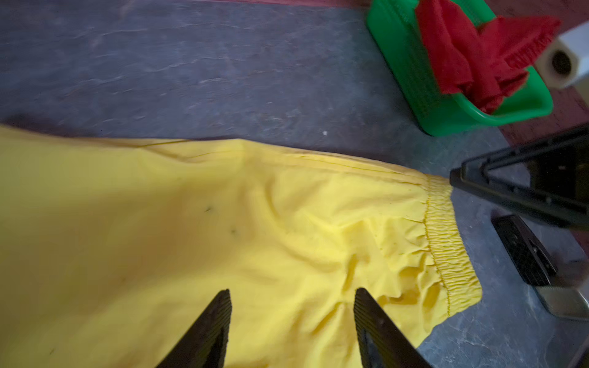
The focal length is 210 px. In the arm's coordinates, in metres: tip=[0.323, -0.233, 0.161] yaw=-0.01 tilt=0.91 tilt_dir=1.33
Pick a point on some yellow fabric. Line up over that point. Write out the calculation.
Yellow fabric: pixel (138, 225)
Where the gripper would land: (252, 290)
Offset right in the picture ~ -0.121 m
Offset up in the picture ~ 0.058 m
Picture right, in the arm's axes = (cos(yaw), sin(yaw)) = (cos(-0.01), sin(-0.01)) = (1.000, -0.010)
Picture up, in the arm's axes = (-sin(yaw), cos(yaw)) = (0.010, 1.000)
Move = offset right * picture right + offset up * picture up = -0.121 * (1.000, -0.010) + 0.058 * (0.010, 1.000) = (-0.120, 0.059) m
Goal = tip + move = (0.323, -0.233) + (-0.120, 0.059) = (0.203, -0.174) m
Length of the move = sqrt((-0.120)**2 + 0.059**2) = 0.134 m
Lined up to begin with (within 0.02 m)? 0.134 >= 0.02, so no
